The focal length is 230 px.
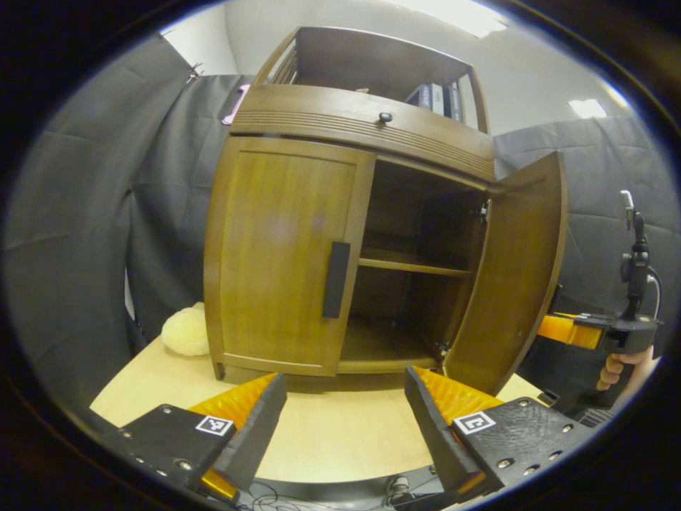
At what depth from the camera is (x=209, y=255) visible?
1.239ft

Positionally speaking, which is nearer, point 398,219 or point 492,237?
point 492,237

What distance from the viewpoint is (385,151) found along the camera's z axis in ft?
1.30

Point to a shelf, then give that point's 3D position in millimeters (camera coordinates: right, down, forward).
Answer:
(411, 267), at (151, 28, 469)

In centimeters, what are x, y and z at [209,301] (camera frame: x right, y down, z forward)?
(-26.0, 10.2, 39.5)

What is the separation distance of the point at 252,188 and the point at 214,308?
10.87 inches

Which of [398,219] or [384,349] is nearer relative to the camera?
[384,349]

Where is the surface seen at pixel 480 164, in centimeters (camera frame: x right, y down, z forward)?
(33.2, -24.6, 43.1)

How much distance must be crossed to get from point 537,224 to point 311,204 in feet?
1.40

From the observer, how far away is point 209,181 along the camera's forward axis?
0.81 metres

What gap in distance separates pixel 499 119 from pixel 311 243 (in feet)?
5.05

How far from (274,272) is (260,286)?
4.1 cm

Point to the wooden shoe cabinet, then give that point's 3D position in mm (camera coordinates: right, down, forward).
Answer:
(357,127), at (33, -280, 377)

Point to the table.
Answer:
(329, 428)

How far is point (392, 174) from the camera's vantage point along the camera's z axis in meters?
0.50

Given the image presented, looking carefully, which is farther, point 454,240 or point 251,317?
point 454,240

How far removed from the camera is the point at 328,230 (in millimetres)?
405

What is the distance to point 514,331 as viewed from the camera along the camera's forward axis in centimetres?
32.3

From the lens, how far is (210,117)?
78.2 centimetres

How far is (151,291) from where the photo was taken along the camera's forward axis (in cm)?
71.4
